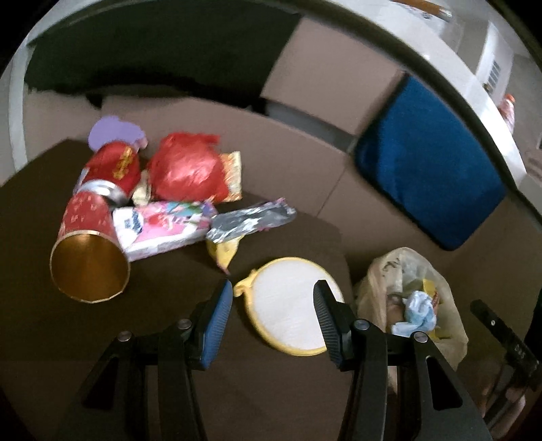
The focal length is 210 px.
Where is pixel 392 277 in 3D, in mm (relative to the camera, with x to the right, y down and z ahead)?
(162, 64, 239)

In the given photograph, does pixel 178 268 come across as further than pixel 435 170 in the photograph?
No

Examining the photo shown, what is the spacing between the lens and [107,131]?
226 mm

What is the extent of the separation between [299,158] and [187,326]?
0.27m

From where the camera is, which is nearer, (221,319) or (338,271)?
(221,319)

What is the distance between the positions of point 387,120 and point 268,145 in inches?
6.77

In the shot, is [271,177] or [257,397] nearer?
[257,397]

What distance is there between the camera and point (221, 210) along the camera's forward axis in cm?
26.7

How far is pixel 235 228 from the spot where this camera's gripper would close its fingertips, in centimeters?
7.7

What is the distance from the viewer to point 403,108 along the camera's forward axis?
203 millimetres

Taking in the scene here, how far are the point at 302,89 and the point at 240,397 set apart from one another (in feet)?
1.08

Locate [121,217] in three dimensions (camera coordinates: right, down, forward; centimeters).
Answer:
(-14.7, -1.2, 16.5)

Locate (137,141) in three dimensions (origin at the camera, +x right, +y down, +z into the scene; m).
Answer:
(-0.206, -0.134, 0.250)

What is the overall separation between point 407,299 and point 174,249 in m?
0.28

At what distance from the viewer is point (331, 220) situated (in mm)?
348

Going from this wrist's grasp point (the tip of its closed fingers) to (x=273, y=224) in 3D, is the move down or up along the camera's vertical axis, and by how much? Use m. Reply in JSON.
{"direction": "up", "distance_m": 0.040}

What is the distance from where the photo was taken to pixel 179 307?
15.6cm

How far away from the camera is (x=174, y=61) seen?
0.18 m

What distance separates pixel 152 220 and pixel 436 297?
1.429 ft

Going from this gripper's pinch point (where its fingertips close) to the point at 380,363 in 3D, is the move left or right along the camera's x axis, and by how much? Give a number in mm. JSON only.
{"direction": "right", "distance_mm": 36}

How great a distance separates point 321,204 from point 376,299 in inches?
6.75

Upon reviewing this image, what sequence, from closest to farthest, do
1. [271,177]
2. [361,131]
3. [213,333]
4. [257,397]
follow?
[213,333] < [257,397] < [361,131] < [271,177]

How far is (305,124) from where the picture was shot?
0.26m

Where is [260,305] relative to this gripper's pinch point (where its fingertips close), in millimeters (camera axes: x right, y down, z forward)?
(-9, 32, 43)

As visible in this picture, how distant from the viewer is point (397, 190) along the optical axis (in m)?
0.29

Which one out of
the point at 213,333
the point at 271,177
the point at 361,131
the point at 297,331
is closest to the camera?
the point at 213,333

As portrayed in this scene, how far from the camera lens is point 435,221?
311 millimetres
